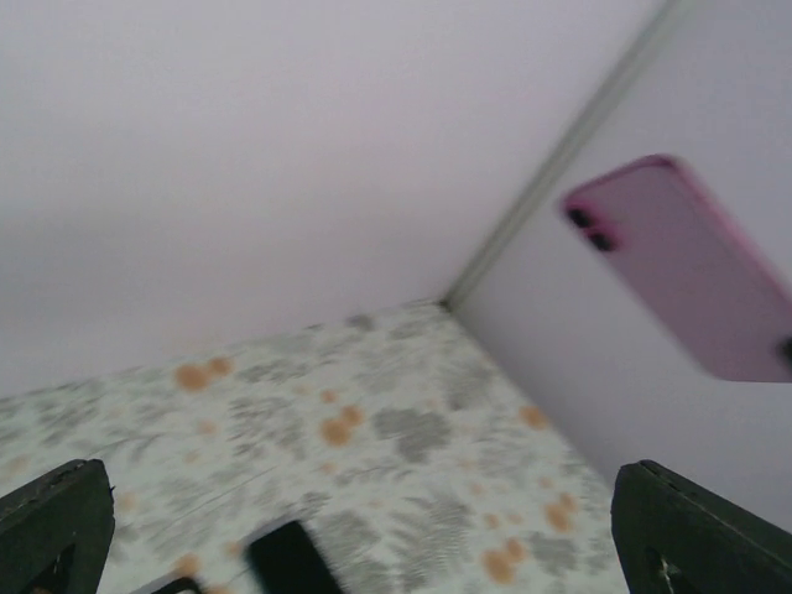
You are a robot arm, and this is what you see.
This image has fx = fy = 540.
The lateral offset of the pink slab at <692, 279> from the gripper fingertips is 0.163 m right.
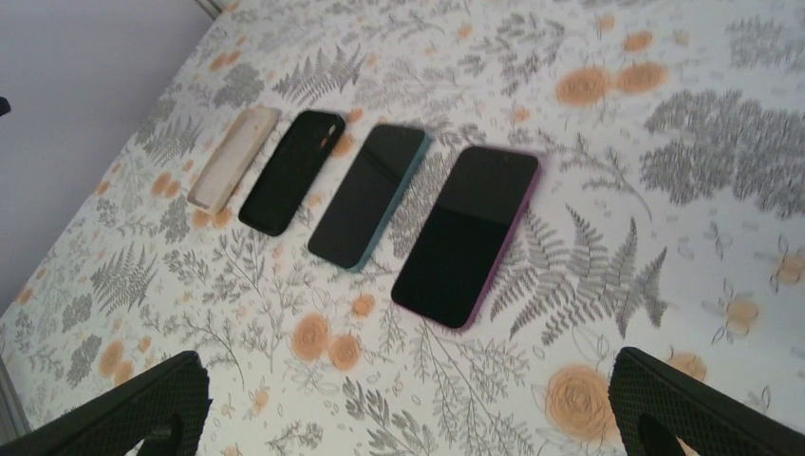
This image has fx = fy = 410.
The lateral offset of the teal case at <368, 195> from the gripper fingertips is 0.042 m left.
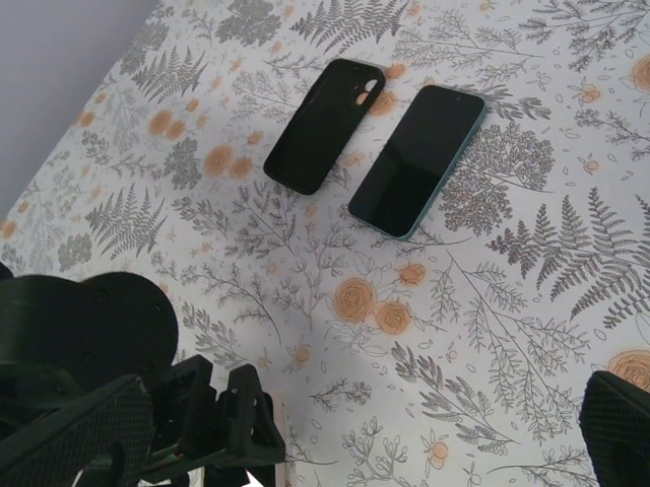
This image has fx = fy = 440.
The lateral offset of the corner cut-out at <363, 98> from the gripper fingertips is 0.011 m left.
